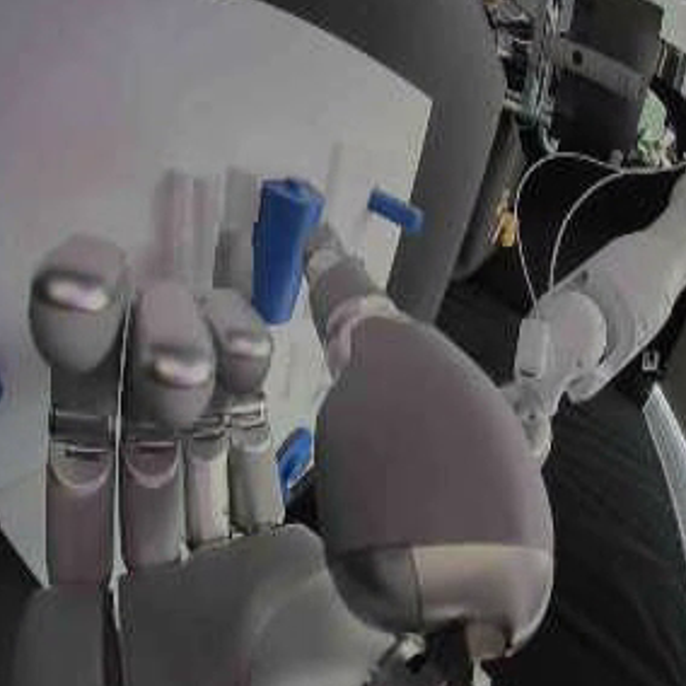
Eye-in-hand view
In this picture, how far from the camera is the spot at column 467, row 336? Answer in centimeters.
The camera is 226.1 centimeters from the spot at column 467, row 336.
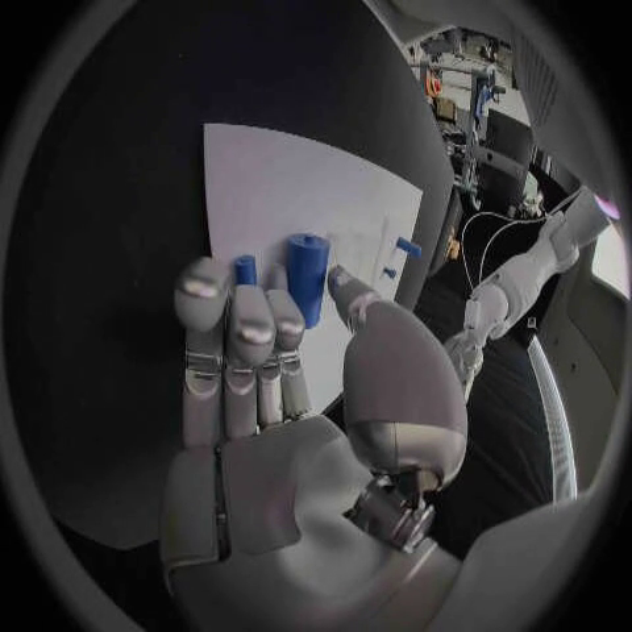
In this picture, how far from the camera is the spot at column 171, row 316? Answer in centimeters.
The camera is 10.0 centimeters from the spot at column 171, row 316.
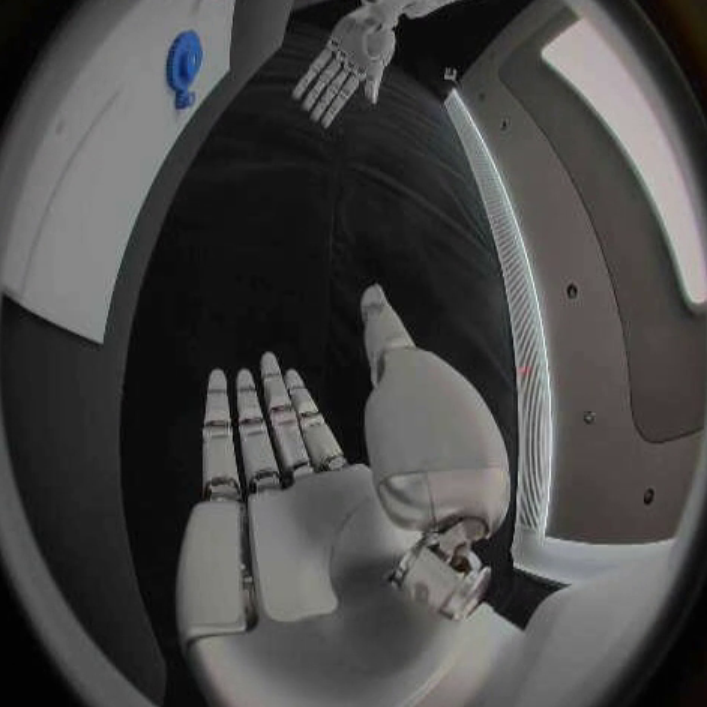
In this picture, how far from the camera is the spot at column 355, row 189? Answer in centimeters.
The camera is 82.2 centimeters from the spot at column 355, row 189.
